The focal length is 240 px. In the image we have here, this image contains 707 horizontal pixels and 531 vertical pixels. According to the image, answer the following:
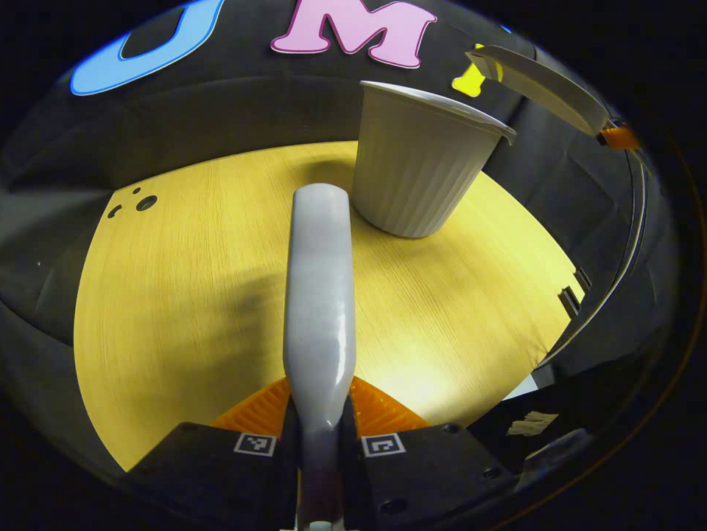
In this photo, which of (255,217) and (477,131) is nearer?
(477,131)

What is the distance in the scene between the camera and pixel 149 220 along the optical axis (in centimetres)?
33.0

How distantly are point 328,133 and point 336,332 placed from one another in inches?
25.85

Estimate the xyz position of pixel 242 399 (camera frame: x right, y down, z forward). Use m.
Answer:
(-0.117, 0.170, 0.200)

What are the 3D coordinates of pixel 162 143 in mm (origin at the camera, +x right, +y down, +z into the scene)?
(-436, -339, 345)

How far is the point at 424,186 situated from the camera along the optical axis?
28.4cm

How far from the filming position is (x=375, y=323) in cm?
29.3

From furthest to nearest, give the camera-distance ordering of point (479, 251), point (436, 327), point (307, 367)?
point (479, 251) → point (436, 327) → point (307, 367)

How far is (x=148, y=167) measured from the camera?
382 mm

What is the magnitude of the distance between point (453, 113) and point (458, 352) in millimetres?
331

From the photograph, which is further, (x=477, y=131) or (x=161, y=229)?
(x=161, y=229)

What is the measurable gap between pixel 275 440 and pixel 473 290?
14.75 inches

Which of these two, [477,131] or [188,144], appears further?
[188,144]

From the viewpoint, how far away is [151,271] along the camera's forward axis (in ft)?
0.878

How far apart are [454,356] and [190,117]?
71.4 centimetres

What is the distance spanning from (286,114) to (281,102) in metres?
0.043

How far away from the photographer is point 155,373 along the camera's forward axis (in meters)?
0.183

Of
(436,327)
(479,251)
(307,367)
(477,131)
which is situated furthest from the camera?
(479,251)

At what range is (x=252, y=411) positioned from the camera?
3.34 inches

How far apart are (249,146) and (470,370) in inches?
28.21

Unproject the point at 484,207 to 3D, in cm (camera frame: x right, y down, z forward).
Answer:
(35.1, -17.0, 53.6)

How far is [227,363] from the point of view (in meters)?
0.222

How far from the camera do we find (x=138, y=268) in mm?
266
